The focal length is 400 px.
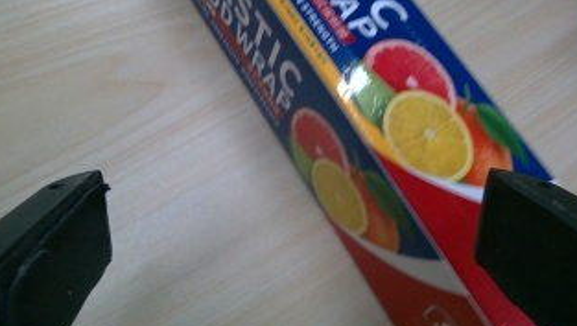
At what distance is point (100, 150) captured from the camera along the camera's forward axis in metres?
0.155

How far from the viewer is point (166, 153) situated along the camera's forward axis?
0.161 m

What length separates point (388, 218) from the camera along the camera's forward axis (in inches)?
5.34

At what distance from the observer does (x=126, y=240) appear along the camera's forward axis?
145mm

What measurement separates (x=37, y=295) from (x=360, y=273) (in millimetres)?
126

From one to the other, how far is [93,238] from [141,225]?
70 mm

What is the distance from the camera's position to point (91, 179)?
0.083 metres

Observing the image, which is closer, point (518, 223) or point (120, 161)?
point (518, 223)

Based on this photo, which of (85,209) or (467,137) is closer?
(85,209)

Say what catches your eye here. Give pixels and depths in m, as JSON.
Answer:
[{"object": "box", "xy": [378, 124], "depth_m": 0.130}]

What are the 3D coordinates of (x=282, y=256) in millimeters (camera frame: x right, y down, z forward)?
(-3, 37, 158)

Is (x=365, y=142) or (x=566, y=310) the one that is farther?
(x=365, y=142)

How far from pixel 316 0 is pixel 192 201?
0.088 m

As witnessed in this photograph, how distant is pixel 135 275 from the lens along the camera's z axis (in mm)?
141

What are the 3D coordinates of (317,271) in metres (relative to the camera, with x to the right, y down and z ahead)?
(0.011, 0.043, 0.160)

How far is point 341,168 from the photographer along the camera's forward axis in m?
0.145

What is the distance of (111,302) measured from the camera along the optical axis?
0.136 meters

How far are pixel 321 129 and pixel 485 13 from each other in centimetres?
15.8
